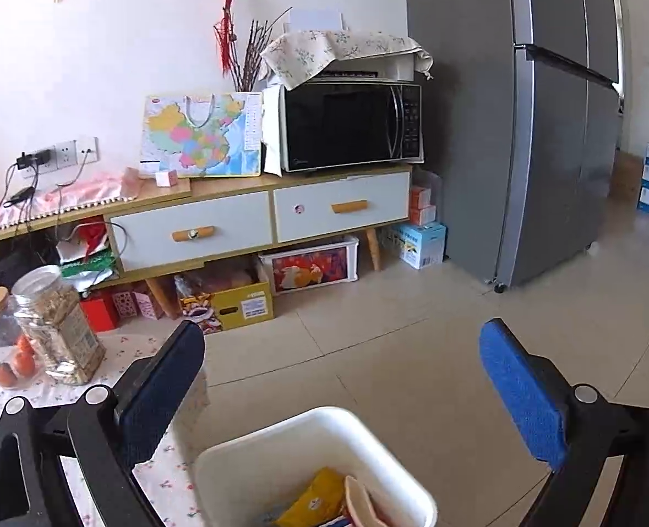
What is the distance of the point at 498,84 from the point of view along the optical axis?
822mm

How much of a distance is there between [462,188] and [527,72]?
0.48 meters

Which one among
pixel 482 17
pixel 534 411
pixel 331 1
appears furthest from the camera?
pixel 331 1

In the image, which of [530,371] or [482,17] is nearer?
[530,371]

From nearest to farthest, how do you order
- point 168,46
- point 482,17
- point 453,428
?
point 453,428
point 482,17
point 168,46

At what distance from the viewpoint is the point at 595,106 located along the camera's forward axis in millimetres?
896

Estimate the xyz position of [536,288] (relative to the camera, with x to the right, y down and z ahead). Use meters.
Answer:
(0.768, 0.109, 1.062)

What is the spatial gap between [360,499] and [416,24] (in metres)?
1.47

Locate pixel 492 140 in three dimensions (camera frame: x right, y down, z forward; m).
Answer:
(0.525, -0.376, 0.916)

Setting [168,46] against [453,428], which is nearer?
[453,428]

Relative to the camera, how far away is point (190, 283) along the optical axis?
995 mm

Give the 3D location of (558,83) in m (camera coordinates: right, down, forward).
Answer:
(0.729, -0.545, 0.757)

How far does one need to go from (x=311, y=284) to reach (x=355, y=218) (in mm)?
275

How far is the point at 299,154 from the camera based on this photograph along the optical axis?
88.9 centimetres

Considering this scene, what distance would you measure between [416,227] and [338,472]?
966 millimetres

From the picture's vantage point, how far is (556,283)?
1072 millimetres

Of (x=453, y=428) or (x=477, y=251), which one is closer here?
(x=453, y=428)

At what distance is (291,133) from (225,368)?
64.6 centimetres

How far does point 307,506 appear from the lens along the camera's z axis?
16.49 inches

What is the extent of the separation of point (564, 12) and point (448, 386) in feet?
3.92

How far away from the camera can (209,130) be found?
989 millimetres

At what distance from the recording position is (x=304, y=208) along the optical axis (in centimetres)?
100.8

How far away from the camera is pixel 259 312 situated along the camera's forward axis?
1.00 metres
